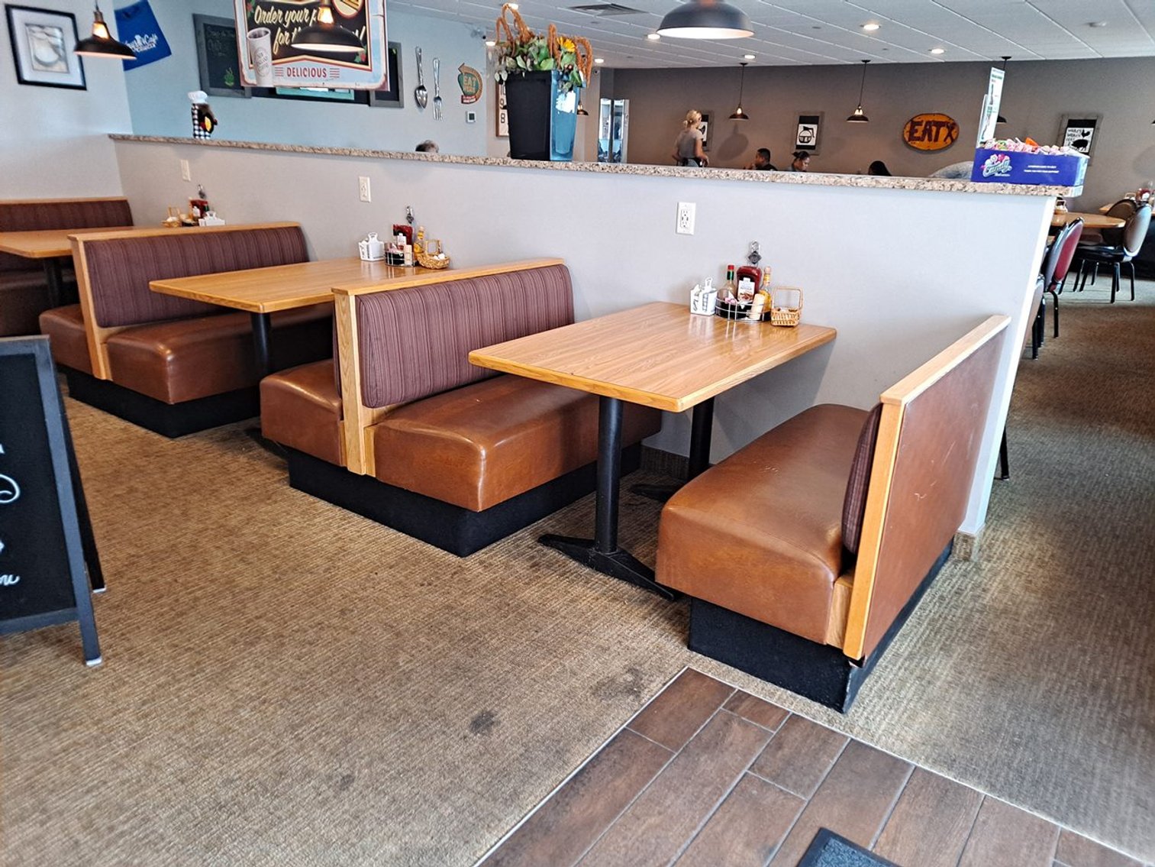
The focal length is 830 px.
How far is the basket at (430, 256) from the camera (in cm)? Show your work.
Edge pixels: (414, 256), (449, 256)
Actual size ≈ 17.4 cm
Apparent size = 449 - 414 = 35 px
Distance = focal length * actual size / apparent size = 830 * 17.4 / 35 = 412.6 cm
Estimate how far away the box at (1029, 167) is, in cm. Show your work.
Edge pixels: (973, 164), (1085, 172)
Actual size ≈ 36.5 cm
Apparent size = sqrt((1085 - 973)^2 + (172 - 164)^2) = 112 px
Distance = focal length * actual size / apparent size = 830 * 36.5 / 112 = 270.5 cm
